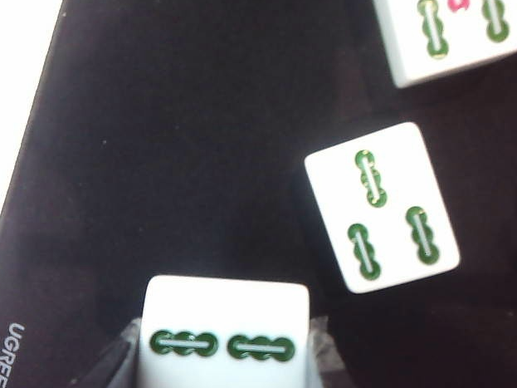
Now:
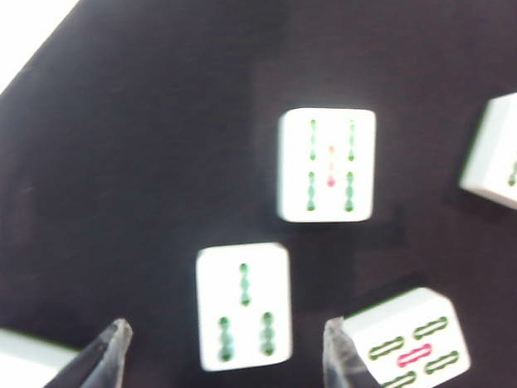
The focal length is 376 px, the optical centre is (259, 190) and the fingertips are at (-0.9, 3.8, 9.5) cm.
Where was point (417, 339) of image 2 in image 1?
out of view
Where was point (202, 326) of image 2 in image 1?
[332, 241]
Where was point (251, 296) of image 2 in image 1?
[385, 191]
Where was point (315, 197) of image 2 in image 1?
[442, 31]
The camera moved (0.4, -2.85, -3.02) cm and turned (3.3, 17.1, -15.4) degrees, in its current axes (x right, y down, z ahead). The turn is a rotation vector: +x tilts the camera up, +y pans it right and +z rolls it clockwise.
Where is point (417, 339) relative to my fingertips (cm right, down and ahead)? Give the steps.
Match in image 1: out of view, so can't triangulate
Estimated depth ~ 15.3 cm
Right of the camera = (x - centre x) * depth / focal length = (417 - 259) * 15.3 / 376 = 6.4 cm
Down from the camera = (y - centre y) * depth / focal length = (339 - 190) * 15.3 / 376 = 6.1 cm
From the fingertips = (right, down, depth) - fingertips = (6.4, 6.1, 15.3) - (-0.9, 3.8, 9.5) = (7.3, 2.3, 5.8) cm
Would the fingertips close on that exact spot? no
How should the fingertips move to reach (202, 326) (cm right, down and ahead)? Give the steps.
Match in image 1: (332, 241)
Lens distortion: small
With the camera's turn undone = (332, 241) rotated by (-3.3, -17.1, 15.4) degrees = (201, 265)
Disparity in y = 265 - 326 = -61 px
Pixels from centre = 265 - 190 = 75 px
Depth = (focal length * move down - pixels from centre * move ahead) / disparity = (376 * (-2.85) - 75 * (-3.02)) / (-61) = (-1071.6 - (-226.5)) / (-61) = -845.1 / (-61) = 13.9 cm
Right of the camera = (x - centre x) * depth / focal length = (202 - 259) * 13.9 / 376 = -2.1 cm
Down from the camera = (y - centre y) * depth / focal length = (326 - 190) * 13.9 / 376 = 5.0 cm
From the fingertips = (right, down, depth) - fingertips = (-2.1, 5.0, 13.9) - (-0.9, 3.8, 9.5) = (-1.2, 1.2, 4.4) cm
Would the fingertips close on that exact spot? no
